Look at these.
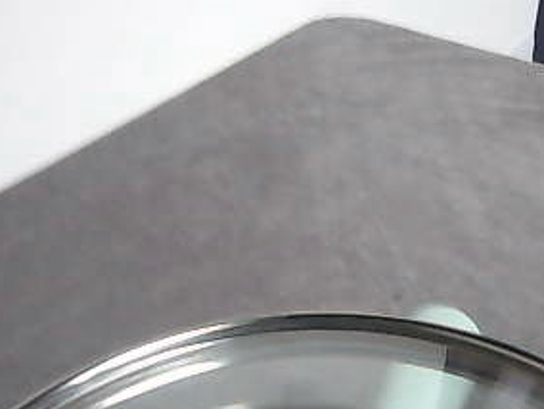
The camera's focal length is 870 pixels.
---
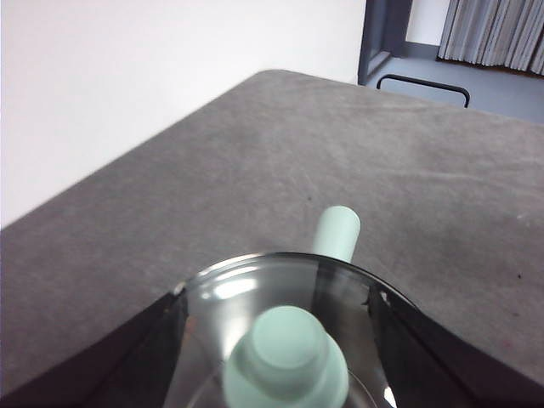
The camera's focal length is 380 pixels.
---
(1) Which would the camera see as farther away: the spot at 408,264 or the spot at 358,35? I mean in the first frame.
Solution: the spot at 358,35
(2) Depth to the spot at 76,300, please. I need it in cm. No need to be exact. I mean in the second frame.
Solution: I'd say 38 centimeters.
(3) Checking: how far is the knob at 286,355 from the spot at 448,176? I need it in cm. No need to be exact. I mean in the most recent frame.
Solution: Best guess: 46 centimeters.
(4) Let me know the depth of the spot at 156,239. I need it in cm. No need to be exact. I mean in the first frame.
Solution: It's about 58 centimeters away.
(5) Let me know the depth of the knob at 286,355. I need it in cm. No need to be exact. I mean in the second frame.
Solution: 14 centimeters.
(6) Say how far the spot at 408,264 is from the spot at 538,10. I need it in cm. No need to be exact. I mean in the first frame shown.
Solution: That's roughly 102 centimeters.
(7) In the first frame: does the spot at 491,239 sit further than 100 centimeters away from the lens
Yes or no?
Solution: No
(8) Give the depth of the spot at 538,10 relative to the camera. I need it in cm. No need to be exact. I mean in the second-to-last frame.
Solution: 145 centimeters.
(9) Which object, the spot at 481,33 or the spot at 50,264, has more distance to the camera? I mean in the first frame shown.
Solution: The spot at 481,33 is further.
